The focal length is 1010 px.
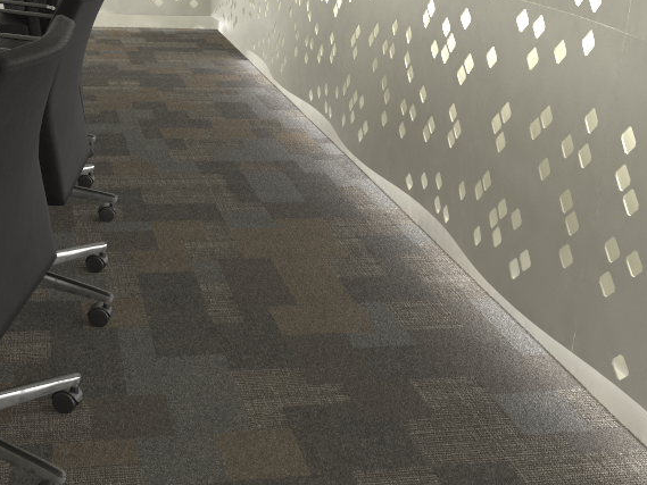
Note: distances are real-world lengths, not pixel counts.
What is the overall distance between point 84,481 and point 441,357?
2.90 ft

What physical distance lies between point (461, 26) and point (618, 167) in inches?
31.3

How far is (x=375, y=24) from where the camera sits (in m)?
3.27

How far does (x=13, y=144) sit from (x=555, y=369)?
1316 mm

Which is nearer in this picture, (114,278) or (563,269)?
(563,269)

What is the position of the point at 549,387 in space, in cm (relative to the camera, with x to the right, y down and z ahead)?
(48, 31, 217)

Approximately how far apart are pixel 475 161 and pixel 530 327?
429 mm

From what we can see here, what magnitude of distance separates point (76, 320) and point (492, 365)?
3.11 feet

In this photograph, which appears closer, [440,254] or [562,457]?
[562,457]

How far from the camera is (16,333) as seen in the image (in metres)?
2.22

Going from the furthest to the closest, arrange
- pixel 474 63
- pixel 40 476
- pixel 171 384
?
pixel 474 63, pixel 171 384, pixel 40 476

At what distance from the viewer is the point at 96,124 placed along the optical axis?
13.2 ft

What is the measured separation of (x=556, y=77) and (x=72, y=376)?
1.17m

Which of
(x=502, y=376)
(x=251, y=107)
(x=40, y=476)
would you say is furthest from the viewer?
(x=251, y=107)

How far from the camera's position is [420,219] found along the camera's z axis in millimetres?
3102

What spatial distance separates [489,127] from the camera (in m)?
2.44

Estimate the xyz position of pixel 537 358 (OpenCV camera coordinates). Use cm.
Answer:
(48, 26, 230)

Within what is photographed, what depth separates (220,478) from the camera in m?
1.76

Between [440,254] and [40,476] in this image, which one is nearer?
[40,476]

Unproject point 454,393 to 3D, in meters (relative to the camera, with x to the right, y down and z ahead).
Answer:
(0.27, 0.31, 2.12)

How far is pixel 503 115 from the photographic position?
2.53m

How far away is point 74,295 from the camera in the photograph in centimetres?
243

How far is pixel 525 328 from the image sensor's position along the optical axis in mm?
2446
